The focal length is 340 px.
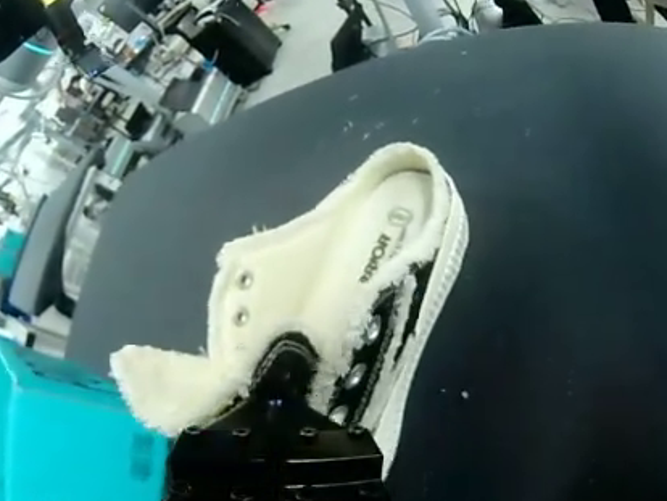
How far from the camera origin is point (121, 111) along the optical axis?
11.001 ft

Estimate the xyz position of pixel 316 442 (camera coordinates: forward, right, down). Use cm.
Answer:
(7.8, -0.3, 4.9)

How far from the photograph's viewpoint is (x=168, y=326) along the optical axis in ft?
1.07

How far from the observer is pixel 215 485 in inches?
2.40

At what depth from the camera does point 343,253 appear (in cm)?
20.0

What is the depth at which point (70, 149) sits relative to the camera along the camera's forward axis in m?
2.92

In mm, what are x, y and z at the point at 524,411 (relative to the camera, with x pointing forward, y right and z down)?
(150, 108, 83)

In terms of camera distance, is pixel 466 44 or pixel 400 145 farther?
pixel 466 44

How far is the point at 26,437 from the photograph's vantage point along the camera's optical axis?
142 mm

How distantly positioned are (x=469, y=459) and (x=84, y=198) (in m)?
1.36

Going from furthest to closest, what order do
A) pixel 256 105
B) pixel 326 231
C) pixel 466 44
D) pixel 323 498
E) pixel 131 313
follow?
pixel 256 105 → pixel 131 313 → pixel 466 44 → pixel 326 231 → pixel 323 498

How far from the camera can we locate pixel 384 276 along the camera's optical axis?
0.434 feet

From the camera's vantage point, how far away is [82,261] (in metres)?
2.43

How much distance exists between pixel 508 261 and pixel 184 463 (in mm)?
195

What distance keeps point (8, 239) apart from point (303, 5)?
3.15 metres

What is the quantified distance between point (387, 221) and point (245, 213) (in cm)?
17.3

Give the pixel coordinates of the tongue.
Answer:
(190,380)

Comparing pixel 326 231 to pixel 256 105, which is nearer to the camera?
pixel 326 231
